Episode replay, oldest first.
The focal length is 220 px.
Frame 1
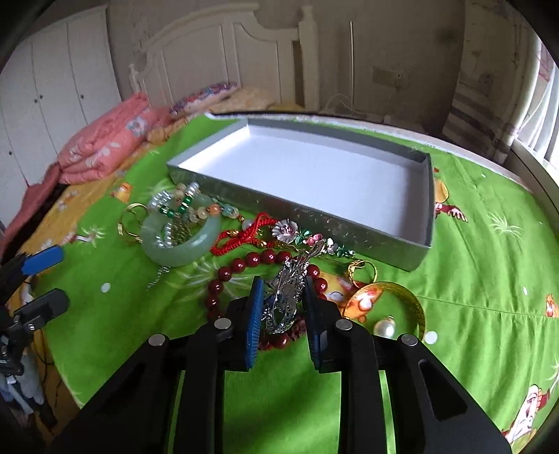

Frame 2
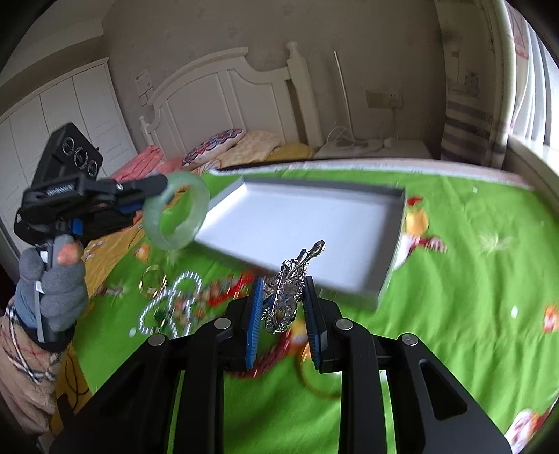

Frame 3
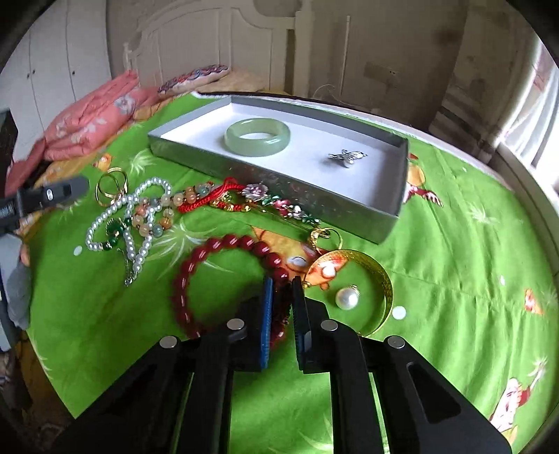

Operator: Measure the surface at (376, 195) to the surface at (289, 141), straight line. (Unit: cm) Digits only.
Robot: 11.7
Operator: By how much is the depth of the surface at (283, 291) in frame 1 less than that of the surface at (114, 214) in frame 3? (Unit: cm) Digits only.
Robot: 4.5
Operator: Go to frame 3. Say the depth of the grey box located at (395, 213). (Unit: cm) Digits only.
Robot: 14.1
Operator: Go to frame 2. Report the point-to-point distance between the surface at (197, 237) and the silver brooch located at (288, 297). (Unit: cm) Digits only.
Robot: 24.4
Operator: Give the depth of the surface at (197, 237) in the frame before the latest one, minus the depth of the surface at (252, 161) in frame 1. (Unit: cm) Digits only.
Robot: 5.3
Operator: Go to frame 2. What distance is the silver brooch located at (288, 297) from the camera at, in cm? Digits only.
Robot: 12.4
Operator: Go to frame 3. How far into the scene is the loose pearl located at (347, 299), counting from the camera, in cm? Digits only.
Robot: 11.7
